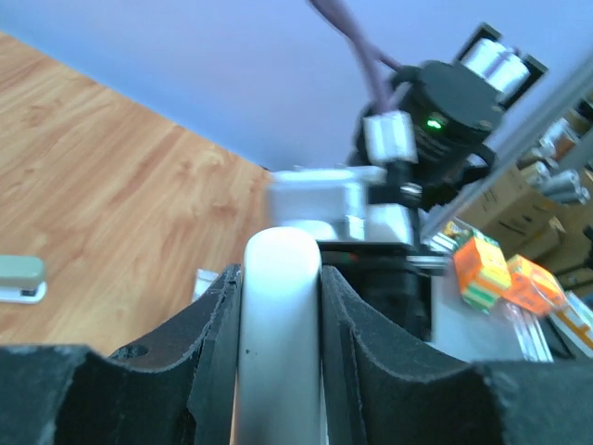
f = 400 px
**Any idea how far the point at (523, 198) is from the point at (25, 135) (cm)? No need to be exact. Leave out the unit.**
262

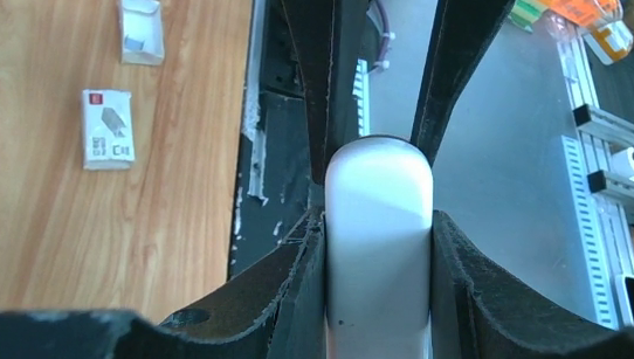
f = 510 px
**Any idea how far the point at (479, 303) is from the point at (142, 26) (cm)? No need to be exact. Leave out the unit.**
40

